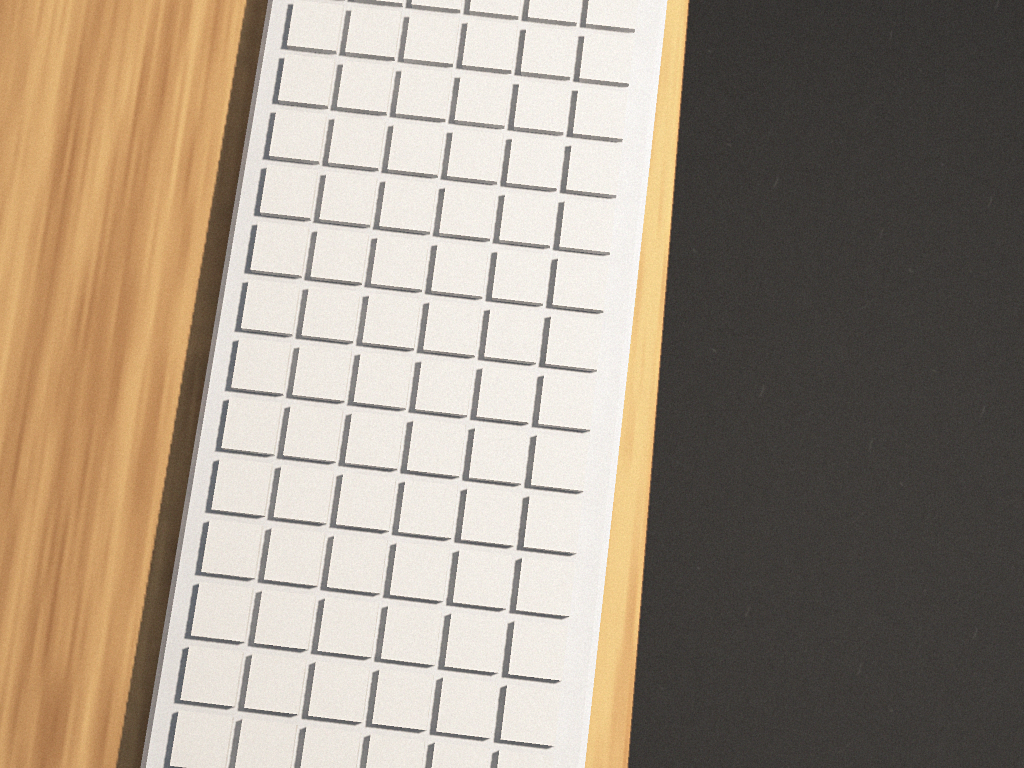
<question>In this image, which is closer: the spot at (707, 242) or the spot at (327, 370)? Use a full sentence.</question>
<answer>Between the spot at (707, 242) and the spot at (327, 370), the one closer to the camera is the spot at (327, 370).</answer>
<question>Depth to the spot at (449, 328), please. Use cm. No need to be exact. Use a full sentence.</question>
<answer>The camera's distance to the spot at (449, 328) comes out to 51 centimeters.</answer>
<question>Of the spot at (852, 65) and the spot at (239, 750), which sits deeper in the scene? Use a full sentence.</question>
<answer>Of the spot at (852, 65) and the spot at (239, 750), the camera is farther from the spot at (852, 65).</answer>
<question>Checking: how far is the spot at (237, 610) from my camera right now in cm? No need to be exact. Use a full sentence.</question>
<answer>The distance between the lens and the spot at (237, 610) is 49 centimeters.</answer>
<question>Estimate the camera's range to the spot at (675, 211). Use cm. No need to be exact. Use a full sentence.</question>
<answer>From where the picture was taken, the spot at (675, 211) is about 140 centimeters away.</answer>
